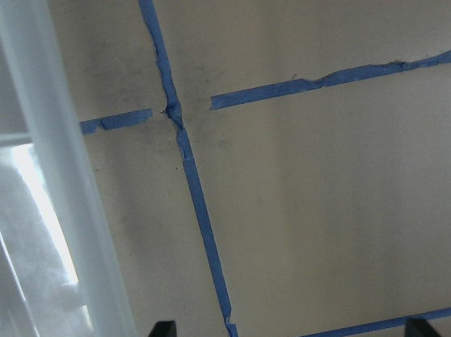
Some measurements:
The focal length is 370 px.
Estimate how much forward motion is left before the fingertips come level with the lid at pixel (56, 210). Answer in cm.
Around 15.7cm
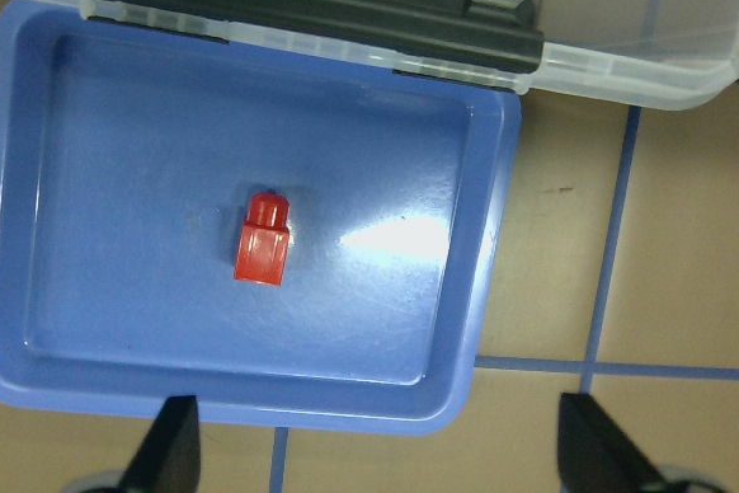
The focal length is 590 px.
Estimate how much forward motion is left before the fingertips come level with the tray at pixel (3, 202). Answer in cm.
Around 20.2cm
